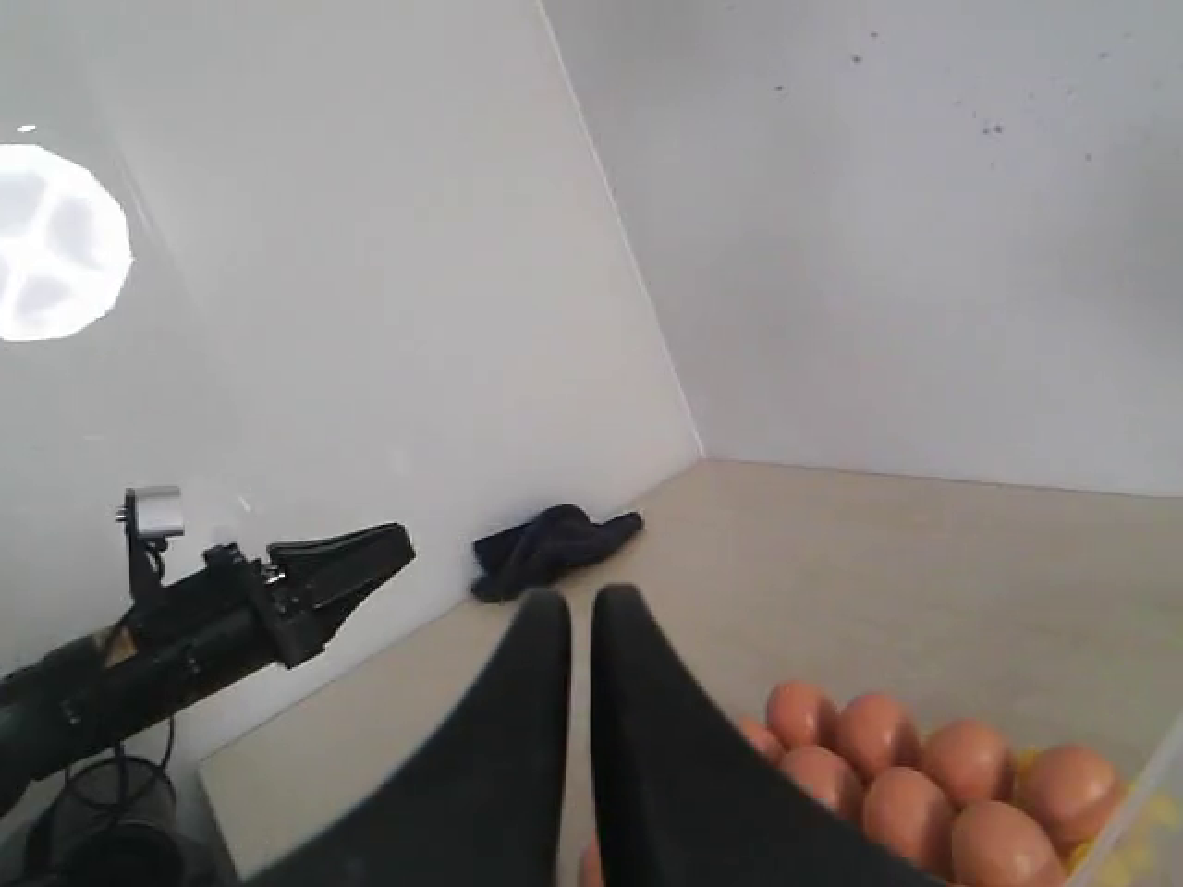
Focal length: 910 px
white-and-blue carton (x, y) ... no white-and-blue carton in this image
brown eggs visible ... Y
dark cloth position in the image ... column 553, row 544
